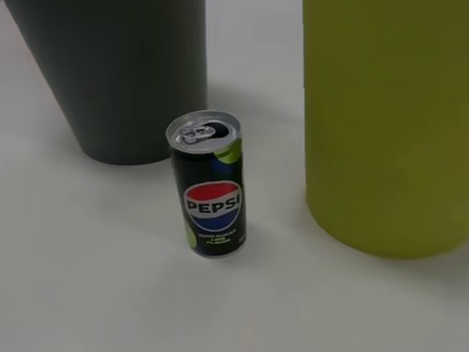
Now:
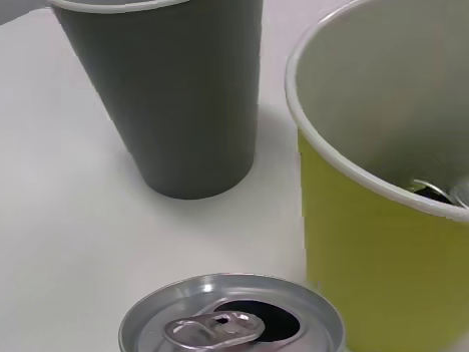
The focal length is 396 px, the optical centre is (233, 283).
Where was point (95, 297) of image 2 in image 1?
[61, 272]
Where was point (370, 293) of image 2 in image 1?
[421, 127]
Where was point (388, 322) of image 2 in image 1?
[435, 176]
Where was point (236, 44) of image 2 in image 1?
out of view
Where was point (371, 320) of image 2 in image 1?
[414, 182]
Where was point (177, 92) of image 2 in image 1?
[128, 8]
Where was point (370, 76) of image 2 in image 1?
out of view
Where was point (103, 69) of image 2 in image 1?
out of view
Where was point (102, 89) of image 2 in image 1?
[33, 20]
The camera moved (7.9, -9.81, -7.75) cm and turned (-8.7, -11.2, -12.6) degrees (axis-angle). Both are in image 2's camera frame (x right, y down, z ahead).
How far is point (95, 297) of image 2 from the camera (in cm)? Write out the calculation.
Same point in image 1: (61, 272)
Lens distortion: small
Corrected for the turn = (61, 272) rotated by (8.7, 11.2, 12.6) degrees = (156, 186)
Shift in y = 186 - 297 = -111 px
Pixels from centre = 186 - 283 = -97 px
Depth = (focal length · move down - pixels from centre · move ahead) / shift = (396 · (-9.81) - (-97) · (-7.75)) / (-111) = (-3884.76 - 751.75) / (-111) = -4636.51 / (-111) = 41.8 cm
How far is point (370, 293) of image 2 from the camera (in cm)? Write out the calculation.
Same point in image 1: (421, 127)
Lens distortion: small
Corrected for the turn = (421, 127) rotated by (8.7, 11.2, 12.6) degrees = (592, 90)
Shift in x = 592 - 370 = 222 px
Pixels from centre = 592 - 233 = 359 px
Depth = (focal length · move right - pixels from centre · move ahead) / shift = (396 · 7.9 - 359 · (-7.75)) / 222 = (3128.4 - (-2782.25)) / 222 = 5910.65 / 222 = 26.6 cm
